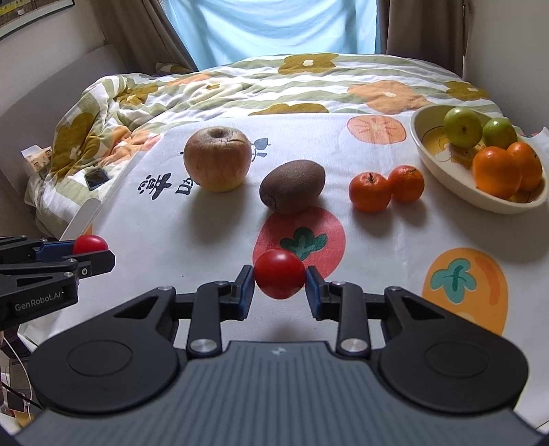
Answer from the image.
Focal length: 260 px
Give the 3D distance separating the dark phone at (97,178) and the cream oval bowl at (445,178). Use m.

Roughly 0.940 m.

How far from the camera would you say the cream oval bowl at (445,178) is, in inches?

It's about 8.2 in away.

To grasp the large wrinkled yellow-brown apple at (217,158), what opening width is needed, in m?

My estimate is 0.069 m.

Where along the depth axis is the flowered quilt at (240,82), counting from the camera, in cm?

100.3 cm from the camera.

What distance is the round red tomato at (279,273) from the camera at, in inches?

5.0 in from the camera.

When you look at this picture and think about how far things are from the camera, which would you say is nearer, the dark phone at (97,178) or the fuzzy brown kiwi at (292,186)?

Going with the fuzzy brown kiwi.

